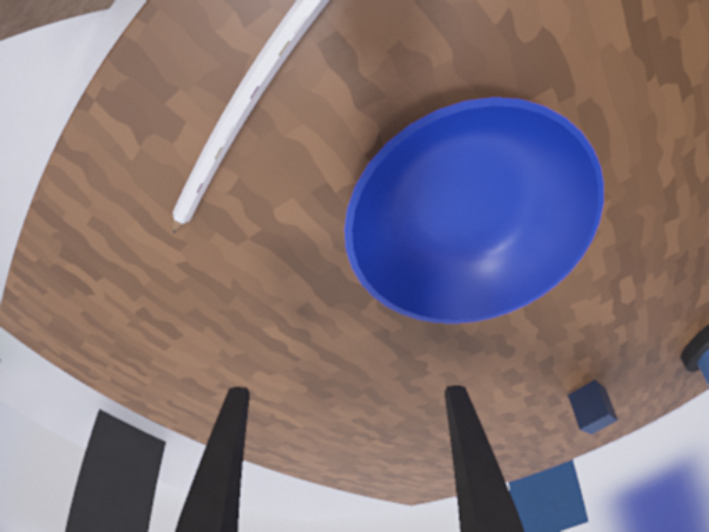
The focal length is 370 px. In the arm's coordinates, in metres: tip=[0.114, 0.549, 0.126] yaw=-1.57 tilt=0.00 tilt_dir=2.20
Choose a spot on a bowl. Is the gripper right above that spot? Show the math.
Bowl: at (474, 211)
Spot straight below the gripper: (346, 241)
Gap right in the picture ≈ 0.062 m
Gap up in the picture ≈ 0.022 m
Picture right, in the arm's axes = (cos(yaw), sin(yaw)) = (cos(-1.57), sin(-1.57)) = (0.001, -1.000)
Picture up, in the arm's axes = (-sin(yaw), cos(yaw)) = (1.000, 0.001)
Move = gap right × picture right + gap up × picture up = 0.062 × (0.001, -1.000) + 0.022 × (1.000, 0.001) = (0.022, -0.062) m
Goal = tip + move = (0.114, 0.549) + (0.022, -0.062) = (0.136, 0.487) m
Length of the move = √(0.022² + (-0.062)²) = 0.066 m
Lined up (within 0.02 m)? 0.066 ≥ 0.02, so no
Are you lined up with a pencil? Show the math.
Pencil: at (245, 103)
Spot straight below the gripper: (346, 241)
Gap right in the picture ≈ -0.039 m
Gap up in the picture ≈ 0.077 m
Picture right, in the arm's axes = (cos(yaw), sin(yaw)) = (cos(-1.57), sin(-1.57)) = (0.001, -1.000)
Picture up, in the arm's axes = (-sin(yaw), cos(yaw)) = (1.000, 0.001)
Move = gap right × picture right + gap up × picture up = -0.039 × (0.001, -1.000) + 0.077 × (1.000, 0.001) = (0.077, 0.039) m
Goal = tip + move = (0.114, 0.549) + (0.077, 0.039) = (0.191, 0.588) m
Length of the move = √(0.077² + 0.039²) = 0.086 m
Lined up (within 0.02 m)? 0.086 ≥ 0.02, so no
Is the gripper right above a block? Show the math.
Block: at (591, 408)
Spot straight below the gripper: (346, 241)
Gap right in the picture ≈ 0.246 m
Gap up in the picture ≈ -0.187 m
Picture right, in the arm's axes = (cos(yaw), sin(yaw)) = (cos(-1.57), sin(-1.57)) = (0.001, -1.000)
Picture up, in the arm's axes = (-sin(yaw), cos(yaw)) = (1.000, 0.001)
Move = gap right × picture right + gap up × picture up = 0.246 × (0.001, -1.000) + (-0.187) × (1.000, 0.001) = (-0.187, -0.246) m
Goal = tip + move = (0.114, 0.549) + (-0.187, -0.246) = (-0.073, 0.303) m
Length of the move = √((-0.187)² + (-0.246)²) = 0.309 m
Lined up (within 0.02 m)? 0.309 ≥ 0.02, so no
